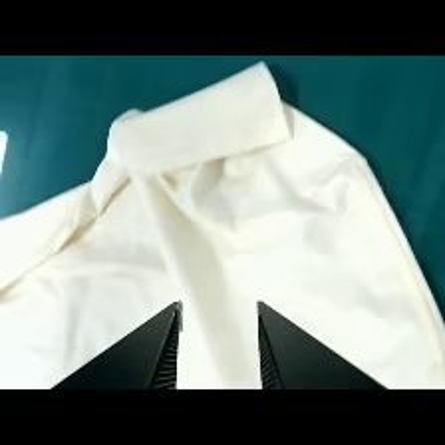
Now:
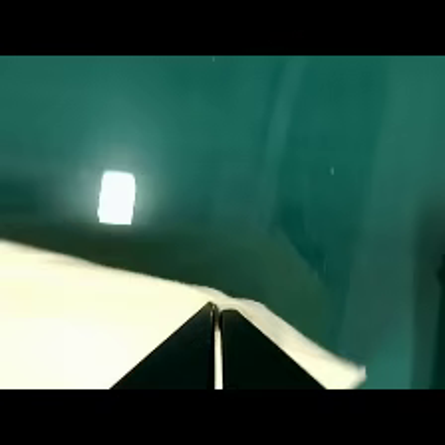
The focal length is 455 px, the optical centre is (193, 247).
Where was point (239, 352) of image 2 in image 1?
on the gripper
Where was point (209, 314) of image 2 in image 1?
on the gripper
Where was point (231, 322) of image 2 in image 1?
on the gripper
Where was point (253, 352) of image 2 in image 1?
on the gripper
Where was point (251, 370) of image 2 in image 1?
on the gripper
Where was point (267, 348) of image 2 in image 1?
on the gripper
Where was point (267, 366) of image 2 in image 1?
on the gripper
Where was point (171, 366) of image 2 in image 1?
on the gripper
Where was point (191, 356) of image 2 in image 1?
on the gripper
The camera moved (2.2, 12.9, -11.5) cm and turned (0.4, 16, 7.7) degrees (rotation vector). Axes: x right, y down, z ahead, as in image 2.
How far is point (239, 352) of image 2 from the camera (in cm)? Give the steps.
Same point in image 1: it moves with the camera, so can't triangulate
Depth by eye ≈ 12.2 cm
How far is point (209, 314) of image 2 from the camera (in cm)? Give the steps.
Same point in image 1: it moves with the camera, so can't triangulate
Depth by eye ≈ 15.8 cm
